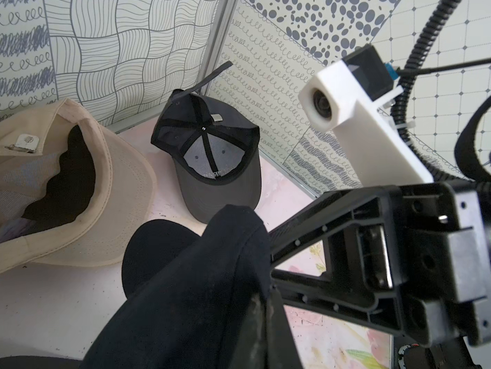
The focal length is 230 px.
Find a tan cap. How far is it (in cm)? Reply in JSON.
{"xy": [47, 190], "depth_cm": 35.5}
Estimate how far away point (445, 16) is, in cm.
14.6
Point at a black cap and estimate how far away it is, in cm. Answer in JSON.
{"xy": [209, 138], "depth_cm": 56.8}
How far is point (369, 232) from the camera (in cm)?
12.1
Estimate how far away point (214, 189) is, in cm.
48.3
